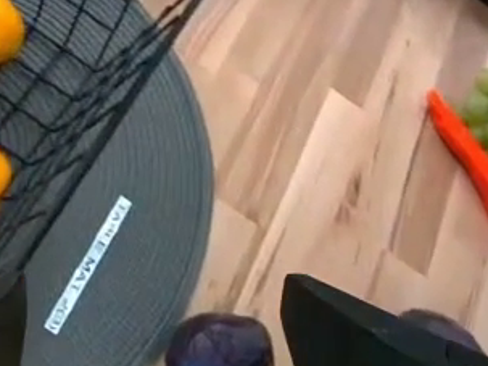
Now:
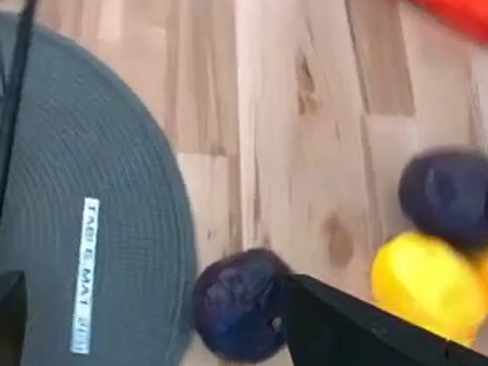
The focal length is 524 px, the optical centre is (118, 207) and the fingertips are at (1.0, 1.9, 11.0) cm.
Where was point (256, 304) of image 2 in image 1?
out of view
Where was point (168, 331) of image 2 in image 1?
[137, 350]
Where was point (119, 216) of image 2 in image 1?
[143, 227]
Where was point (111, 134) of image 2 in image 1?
[170, 150]
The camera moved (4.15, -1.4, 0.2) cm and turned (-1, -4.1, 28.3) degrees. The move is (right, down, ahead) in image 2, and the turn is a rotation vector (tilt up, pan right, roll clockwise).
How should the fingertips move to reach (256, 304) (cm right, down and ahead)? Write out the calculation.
In image 1: out of view, so can't triangulate
Estimated depth ≈ 27.2 cm
Right of the camera = (x − centre x) × depth / focal length = (256 − 118) × 27.2 / 524 = 7.2 cm
Down from the camera = (y − centre y) × depth / focal length = (304 − 207) × 27.2 / 524 = 5.0 cm
Offset = (right, down, depth) − fingertips = (7.2, 5.0, 27.2) − (1.0, 1.9, 11.0) = (6.2, 3.1, 16.2) cm
Between the fingers? no
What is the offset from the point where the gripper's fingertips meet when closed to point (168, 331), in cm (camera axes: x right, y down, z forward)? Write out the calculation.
In image 1: (137, 350)
Lens distortion: small
Without the rotation = (137, 350) rotated by (1, 4.1, -28.3) degrees = (237, 307)
Disparity in x = 237 − 168 = 69 px
Pixels from centre = 237 − 118 = 119 px
Depth = (focal length × move right − pixels from centre × move ahead) / disparity = (524 × 4.15 − 119 × 0.2) / 69 = (2174.6 − 23.8) / 69 = 2150.8 / 69 = 31.2 cm
Right of the camera = (x − centre x) × depth / focal length = (168 − 118) × 31.2 / 524 = 3.0 cm
Down from the camera = (y − centre y) × depth / focal length = (331 − 207) × 31.2 / 524 = 7.4 cm
Offset = (right, down, depth) − fingertips = (3.0, 7.4, 31.2) − (1.0, 1.9, 11.0) = (2.0, 5.5, 20.2) cm
Between the fingers? no
